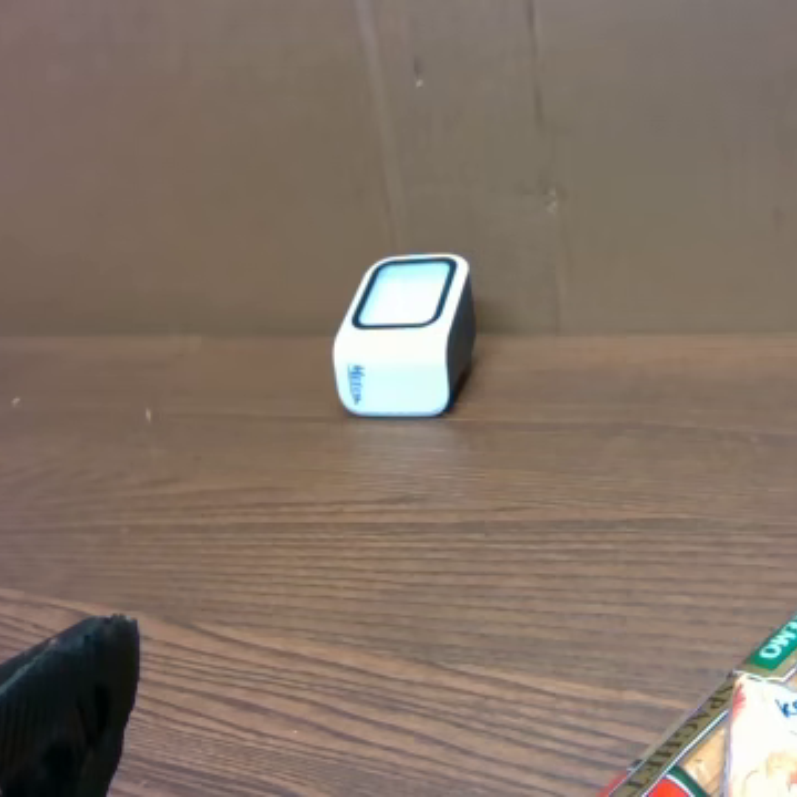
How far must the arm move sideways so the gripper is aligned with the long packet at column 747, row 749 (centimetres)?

From here, 7.5 centimetres right.

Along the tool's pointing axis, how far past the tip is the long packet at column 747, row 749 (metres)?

About 0.070 metres, forward only.

